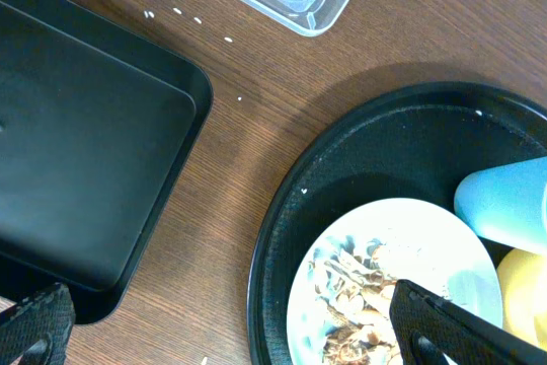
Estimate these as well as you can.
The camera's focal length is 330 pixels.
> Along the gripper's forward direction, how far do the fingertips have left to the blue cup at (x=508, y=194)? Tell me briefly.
Still 13.7 cm.
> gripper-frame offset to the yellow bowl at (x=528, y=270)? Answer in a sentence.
Move the gripper 23.5 cm to the right, 10.5 cm down and 13.3 cm forward.
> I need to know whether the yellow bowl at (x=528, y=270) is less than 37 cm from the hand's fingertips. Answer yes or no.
Yes.
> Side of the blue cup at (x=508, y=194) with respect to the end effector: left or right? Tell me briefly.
My answer: right.
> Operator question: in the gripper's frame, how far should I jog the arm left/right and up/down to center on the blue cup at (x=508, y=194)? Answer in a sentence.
The sideways and vertical offset from the gripper's axis to the blue cup at (x=508, y=194) is 19.8 cm to the right and 3.8 cm down.
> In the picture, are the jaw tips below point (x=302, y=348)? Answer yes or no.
No.
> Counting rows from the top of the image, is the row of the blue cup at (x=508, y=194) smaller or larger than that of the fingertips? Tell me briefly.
The row number is smaller for the blue cup at (x=508, y=194).
